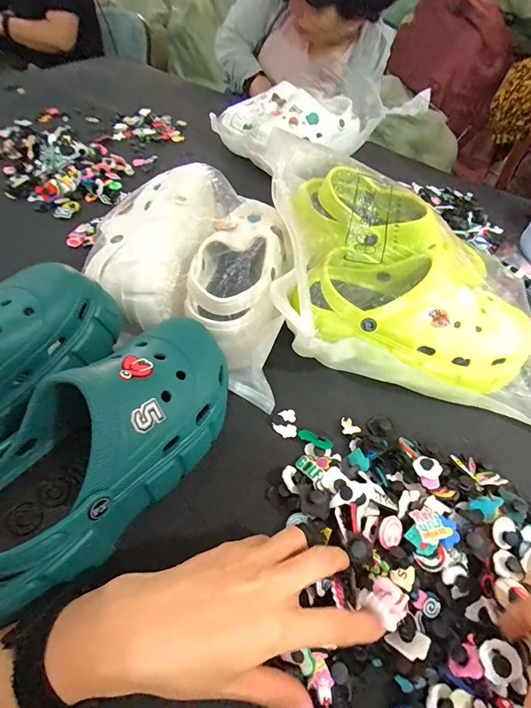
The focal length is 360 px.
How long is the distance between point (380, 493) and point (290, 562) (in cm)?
12.8

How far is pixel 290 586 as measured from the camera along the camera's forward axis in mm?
231

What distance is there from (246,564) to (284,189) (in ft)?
1.136

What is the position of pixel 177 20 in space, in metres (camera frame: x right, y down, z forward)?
(-0.444, -1.690, 1.849)

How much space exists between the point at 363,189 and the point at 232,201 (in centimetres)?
15.1

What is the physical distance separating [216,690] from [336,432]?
0.238 m

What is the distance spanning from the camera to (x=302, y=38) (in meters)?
0.898

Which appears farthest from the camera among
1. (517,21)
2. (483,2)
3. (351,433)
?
(517,21)

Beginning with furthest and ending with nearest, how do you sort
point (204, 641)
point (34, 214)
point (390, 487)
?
point (34, 214) → point (390, 487) → point (204, 641)

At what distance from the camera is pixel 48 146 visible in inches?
25.18

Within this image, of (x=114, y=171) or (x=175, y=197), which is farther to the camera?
(x=114, y=171)

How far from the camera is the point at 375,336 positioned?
384 mm

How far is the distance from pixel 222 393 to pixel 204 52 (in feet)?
8.388

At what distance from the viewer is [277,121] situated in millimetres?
681

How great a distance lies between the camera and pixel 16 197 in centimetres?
61.5

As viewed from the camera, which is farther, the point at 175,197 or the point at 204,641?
the point at 175,197

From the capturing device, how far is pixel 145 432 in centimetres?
27.0

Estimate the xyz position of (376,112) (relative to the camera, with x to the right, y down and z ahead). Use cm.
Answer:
(22.6, -49.2, 74.4)

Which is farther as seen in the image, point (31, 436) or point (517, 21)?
point (517, 21)

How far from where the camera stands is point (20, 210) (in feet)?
1.907

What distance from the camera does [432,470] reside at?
33.3cm

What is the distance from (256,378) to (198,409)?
0.328ft

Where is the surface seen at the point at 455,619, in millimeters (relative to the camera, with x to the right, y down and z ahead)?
(147, 205, 282)
